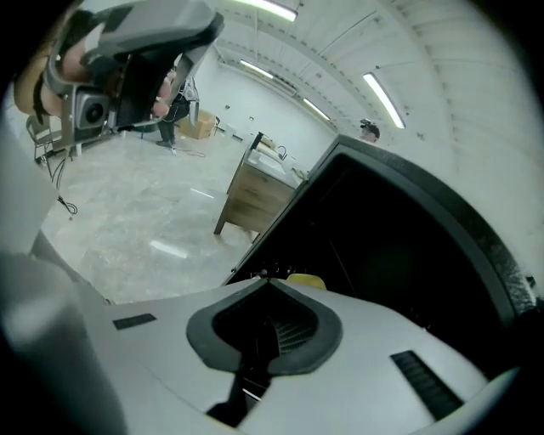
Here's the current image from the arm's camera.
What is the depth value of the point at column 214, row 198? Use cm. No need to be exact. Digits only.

168

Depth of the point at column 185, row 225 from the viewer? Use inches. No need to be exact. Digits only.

45

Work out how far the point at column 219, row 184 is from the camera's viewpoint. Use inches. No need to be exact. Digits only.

79

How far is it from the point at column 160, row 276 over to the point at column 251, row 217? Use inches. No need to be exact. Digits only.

35

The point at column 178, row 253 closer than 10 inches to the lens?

no

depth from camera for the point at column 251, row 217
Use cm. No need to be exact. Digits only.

120

